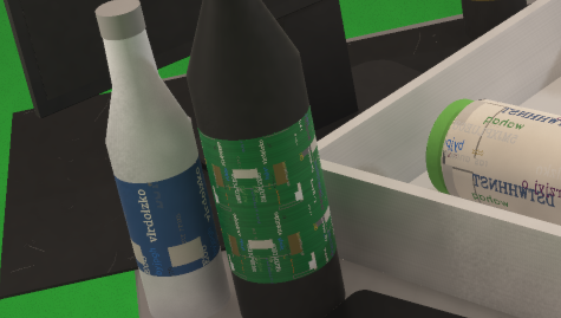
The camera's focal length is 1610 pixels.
Say which is more distant from the camera: the bottle at (259, 145) or pixel (356, 97).
(A) the bottle at (259, 145)
(B) pixel (356, 97)
(B) pixel (356, 97)
Say which is more distant from the camera: pixel (6, 281) or pixel (253, 219).
(A) pixel (253, 219)
(B) pixel (6, 281)
(B) pixel (6, 281)
Work out how far pixel (190, 33) is from the camera's viewpoint.
(A) 29 cm
(B) 125 cm
(C) 260 cm
(D) 60 cm
(B) 125 cm
